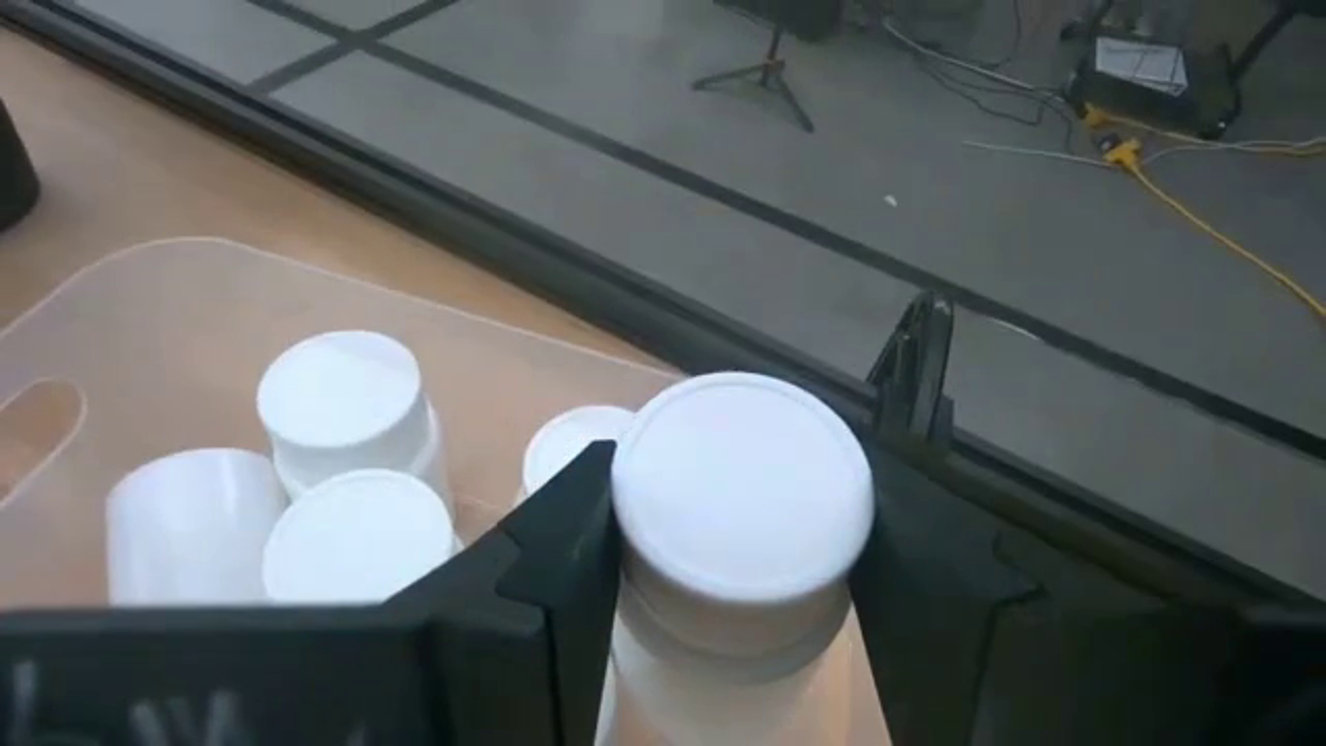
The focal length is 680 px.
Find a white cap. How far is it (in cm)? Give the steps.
Location: (361, 537)
Edges: (272, 536), (454, 536)
Size in the image = 454 - 272 = 182 px
True size ≈ 3.7 cm
Depth = focal length × true size / size in the image = 680 × 3.7 / 182 = 13.8 cm
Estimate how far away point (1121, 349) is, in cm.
162.8
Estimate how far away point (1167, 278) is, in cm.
183.9
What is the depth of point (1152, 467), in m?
1.404
